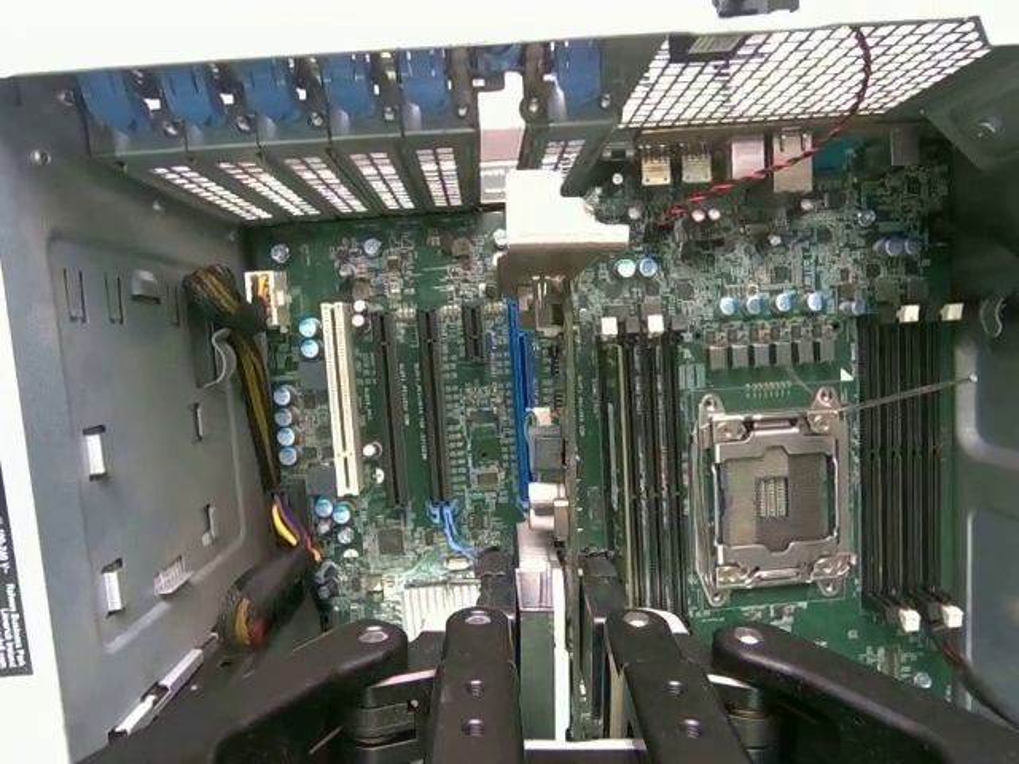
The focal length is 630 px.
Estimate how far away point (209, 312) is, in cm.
21.9
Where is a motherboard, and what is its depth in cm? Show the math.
Position in the image: (744, 489)
Edge pixels: (276, 414), (950, 418)
Apparent span = √((950 − 276)² + (418 − 414)²) = 674 px
Real span ≈ 31.7 cm
Distance from the camera = focal length × real span / apparent span = 630 × 31.7 / 674 = 29.6 cm
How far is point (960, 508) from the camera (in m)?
0.299
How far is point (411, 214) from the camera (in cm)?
28.2
